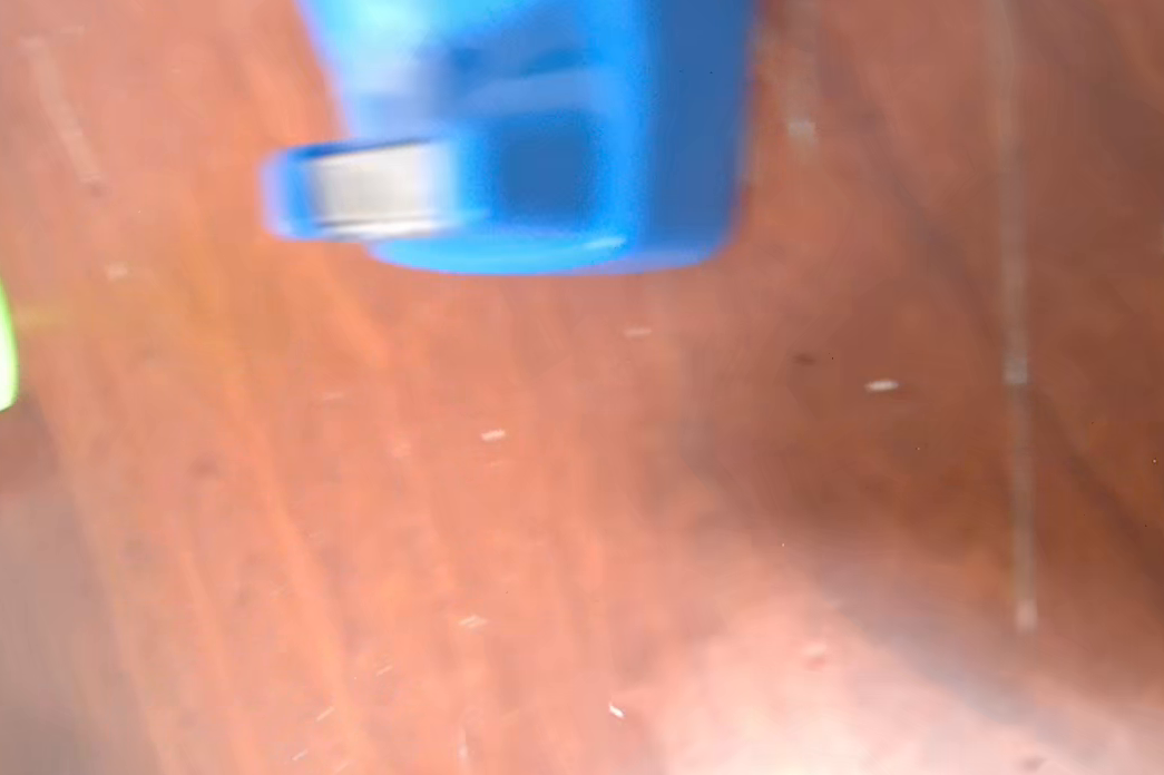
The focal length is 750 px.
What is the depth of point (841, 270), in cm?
9.2
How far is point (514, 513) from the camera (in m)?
0.14
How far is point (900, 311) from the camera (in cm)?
8.9
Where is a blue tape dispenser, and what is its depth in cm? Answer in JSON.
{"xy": [510, 33], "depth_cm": 8.5}
